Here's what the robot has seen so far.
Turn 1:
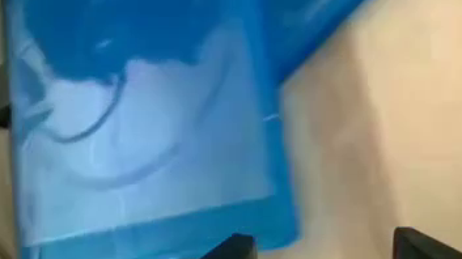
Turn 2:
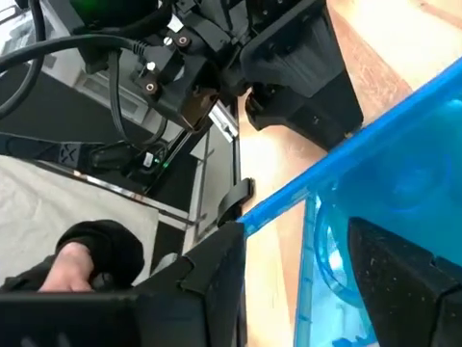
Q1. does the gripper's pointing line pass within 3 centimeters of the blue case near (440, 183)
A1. No.

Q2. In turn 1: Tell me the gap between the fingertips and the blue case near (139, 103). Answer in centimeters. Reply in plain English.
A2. Straight-line range from the fingertips to the blue case near (139, 103): 10.2 centimeters.

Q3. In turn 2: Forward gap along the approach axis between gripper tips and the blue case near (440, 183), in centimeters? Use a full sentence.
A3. For the fingertips to be even with the blue case near (440, 183), the arm must advance 4.9 centimeters.

